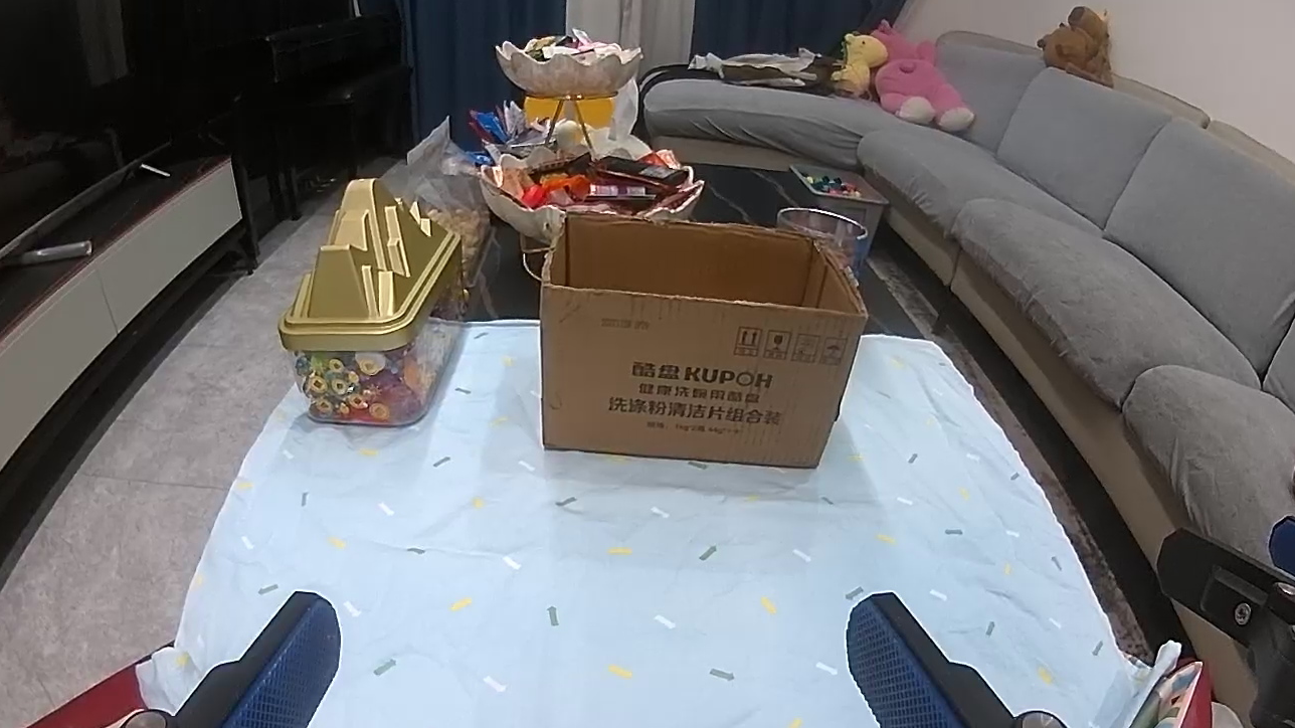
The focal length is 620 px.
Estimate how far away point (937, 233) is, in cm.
143.5
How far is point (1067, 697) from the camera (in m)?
0.31
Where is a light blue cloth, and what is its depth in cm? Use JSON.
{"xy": [591, 694], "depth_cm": 34.0}
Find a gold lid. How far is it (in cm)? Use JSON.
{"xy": [385, 262], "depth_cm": 49.0}
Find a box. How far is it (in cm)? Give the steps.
Position in the image: (681, 340)
Edges: (541, 330), (855, 352)
Size in the image = sqrt((855 - 541)^2 + (352 - 330)^2) = 315 px
True size: about 22.7 cm
Distance = focal length * true size / size in the image = 620 * 22.7 / 315 = 44.7 cm
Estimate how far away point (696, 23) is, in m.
2.33
